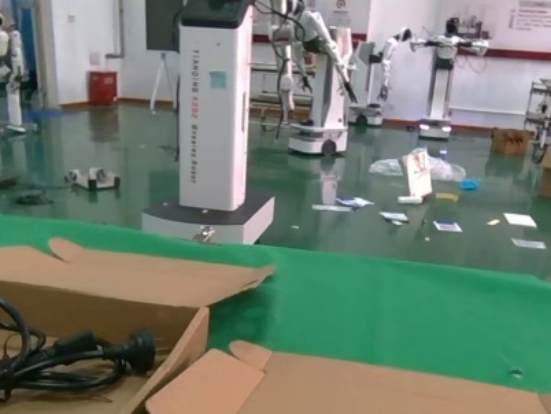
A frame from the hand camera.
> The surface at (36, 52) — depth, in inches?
Around 267 inches.
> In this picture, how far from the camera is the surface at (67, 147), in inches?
The depth is 216 inches.
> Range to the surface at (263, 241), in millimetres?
Roughly 2992 millimetres.
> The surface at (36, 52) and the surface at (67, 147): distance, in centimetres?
roughly 202 centimetres
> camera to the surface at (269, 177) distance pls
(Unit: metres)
The surface at (269, 177) sits about 4.39 metres away.
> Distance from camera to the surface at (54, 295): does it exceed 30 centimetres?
Yes.
